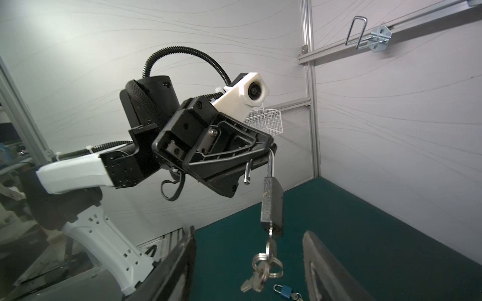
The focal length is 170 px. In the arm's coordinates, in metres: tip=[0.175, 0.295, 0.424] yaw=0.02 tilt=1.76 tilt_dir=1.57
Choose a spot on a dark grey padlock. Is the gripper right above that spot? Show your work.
Dark grey padlock: pixel (272, 203)
Where the gripper would land: below the picture
Error right in the picture ≈ 0.017 m
Error up in the picture ≈ 0.019 m
Picture right, in the arm's axes = (cos(yaw), sin(yaw)) = (cos(0.02), sin(0.02)) = (1.000, 0.020)
Picture up, in the arm's axes = (-sin(yaw), cos(yaw)) = (-0.020, 1.000)
Move = error right × picture right + error up × picture up = 0.017 × (1.000, 0.020) + 0.019 × (-0.020, 1.000) = (0.017, 0.019) m
Target = tip + move = (0.175, 0.295) + (0.017, 0.019) = (0.192, 0.314) m
Length of the move = √(0.017² + 0.019²) = 0.025 m
Lined up (within 0.02 m)? 0.025 ≥ 0.02, so no
